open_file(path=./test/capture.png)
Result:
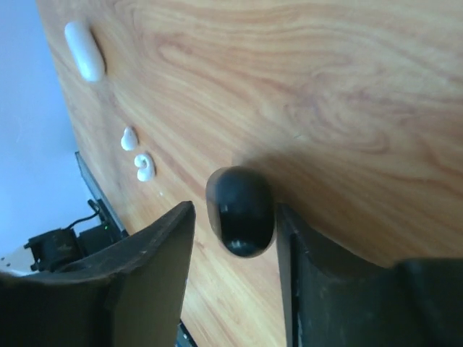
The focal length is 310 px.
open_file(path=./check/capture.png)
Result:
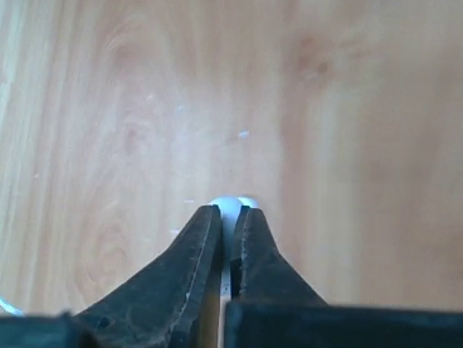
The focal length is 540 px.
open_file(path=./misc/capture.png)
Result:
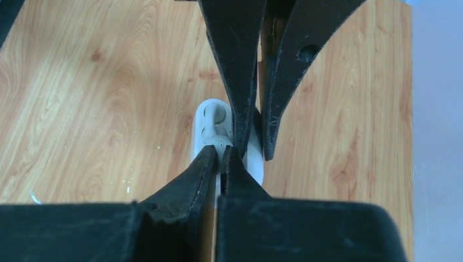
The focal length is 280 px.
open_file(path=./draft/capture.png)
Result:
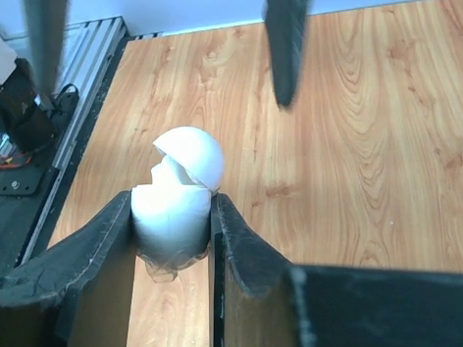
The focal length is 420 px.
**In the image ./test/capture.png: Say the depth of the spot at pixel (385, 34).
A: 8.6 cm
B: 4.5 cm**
A

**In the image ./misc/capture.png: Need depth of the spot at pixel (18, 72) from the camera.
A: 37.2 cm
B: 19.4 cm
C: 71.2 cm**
A

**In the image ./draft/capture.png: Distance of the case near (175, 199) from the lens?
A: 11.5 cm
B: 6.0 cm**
A

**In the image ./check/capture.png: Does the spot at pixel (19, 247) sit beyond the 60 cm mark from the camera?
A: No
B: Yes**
A

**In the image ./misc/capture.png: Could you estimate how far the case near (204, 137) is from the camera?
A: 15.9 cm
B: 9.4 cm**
A

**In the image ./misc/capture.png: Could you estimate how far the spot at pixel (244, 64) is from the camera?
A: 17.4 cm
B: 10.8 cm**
B

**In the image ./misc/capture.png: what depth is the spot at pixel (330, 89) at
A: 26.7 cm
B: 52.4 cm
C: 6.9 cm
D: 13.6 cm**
B

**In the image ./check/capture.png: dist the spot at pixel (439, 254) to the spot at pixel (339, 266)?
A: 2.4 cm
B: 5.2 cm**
B

